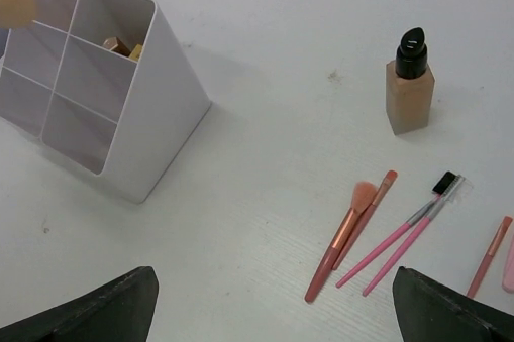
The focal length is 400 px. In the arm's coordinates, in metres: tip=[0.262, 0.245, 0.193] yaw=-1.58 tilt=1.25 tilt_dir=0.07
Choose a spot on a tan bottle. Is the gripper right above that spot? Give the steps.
Tan bottle: pixel (409, 86)
Spot straight below the gripper: (333, 333)
Offset right in the picture ≈ 0.077 m
Offset up in the picture ≈ 0.179 m
Picture right, in the arm's axes = (cos(yaw), sin(yaw)) = (cos(-1.58), sin(-1.58)) = (-0.009, -1.000)
Picture up, in the arm's axes = (-sin(yaw), cos(yaw)) = (1.000, -0.009)
Move = offset right · picture right + offset up · picture up = 0.077 · (-0.009, -1.000) + 0.179 · (1.000, -0.009) = (0.178, -0.079) m
New position = tip + move = (0.262, 0.245) + (0.178, -0.079) = (0.440, 0.166) m
Length of the move = √(0.178² + (-0.079)²) = 0.195 m
Lined up (within 0.02 m)? 0.195 ≥ 0.02, so no
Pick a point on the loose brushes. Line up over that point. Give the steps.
Loose brushes: pixel (356, 232)
Spot straight below the gripper: (333, 333)
Offset right in the picture ≈ 0.024 m
Offset up in the picture ≈ 0.083 m
Picture right, in the arm's axes = (cos(yaw), sin(yaw)) = (cos(-1.58), sin(-1.58)) = (-0.009, -1.000)
Picture up, in the arm's axes = (-sin(yaw), cos(yaw)) = (1.000, -0.009)
Move = offset right · picture right + offset up · picture up = 0.024 · (-0.009, -1.000) + 0.083 · (1.000, -0.009) = (0.083, -0.025) m
New position = tip + move = (0.262, 0.245) + (0.083, -0.025) = (0.345, 0.220) m
Length of the move = √(0.083² + (-0.025)²) = 0.087 m
Lined up to begin with (within 0.02 m)? 0.087 ≥ 0.02, so no
